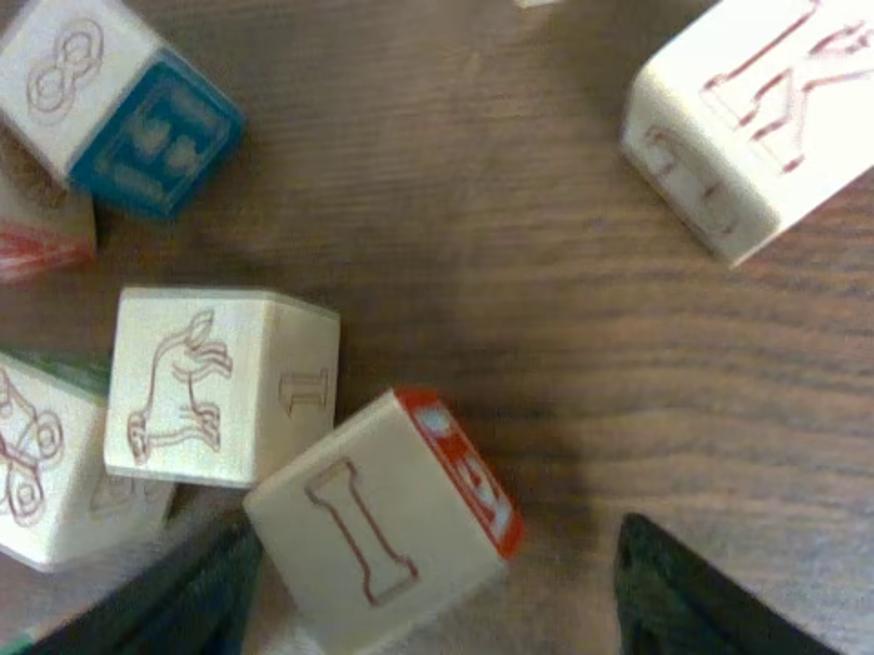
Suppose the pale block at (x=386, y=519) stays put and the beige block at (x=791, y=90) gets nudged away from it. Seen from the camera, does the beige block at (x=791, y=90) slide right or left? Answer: Right
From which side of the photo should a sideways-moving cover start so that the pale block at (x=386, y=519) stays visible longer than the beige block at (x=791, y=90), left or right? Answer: Right
